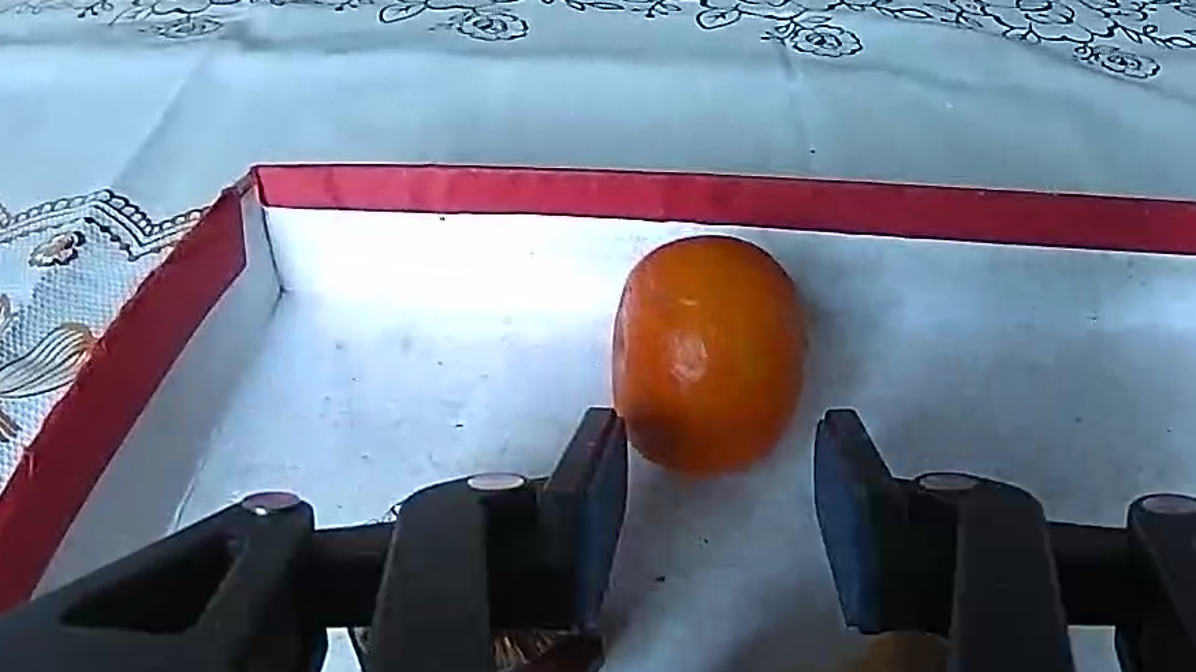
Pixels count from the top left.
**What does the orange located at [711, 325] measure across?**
0.034 m.

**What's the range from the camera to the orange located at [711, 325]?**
0.177 m.

